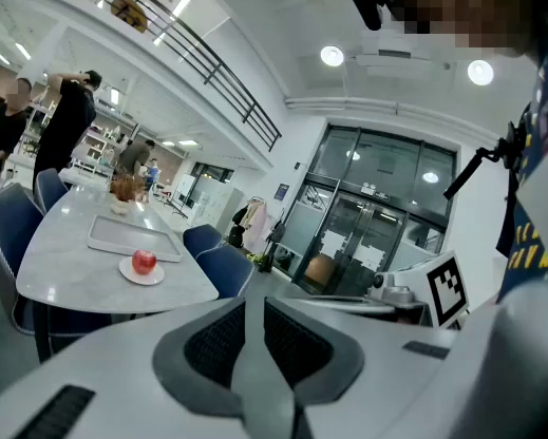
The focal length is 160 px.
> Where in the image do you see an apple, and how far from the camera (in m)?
(144, 263), 0.4 m
